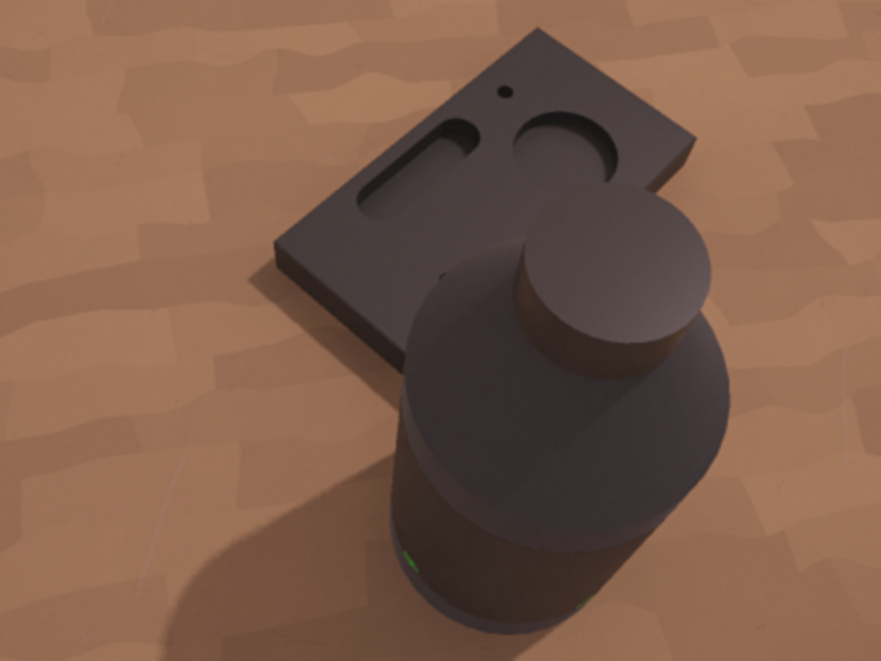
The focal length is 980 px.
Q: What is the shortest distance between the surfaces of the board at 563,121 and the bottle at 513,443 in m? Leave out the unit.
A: 0.005
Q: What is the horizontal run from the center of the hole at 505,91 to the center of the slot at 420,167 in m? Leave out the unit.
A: 0.043
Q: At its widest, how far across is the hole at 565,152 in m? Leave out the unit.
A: 0.035
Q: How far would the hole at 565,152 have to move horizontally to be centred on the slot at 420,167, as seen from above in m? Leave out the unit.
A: 0.048
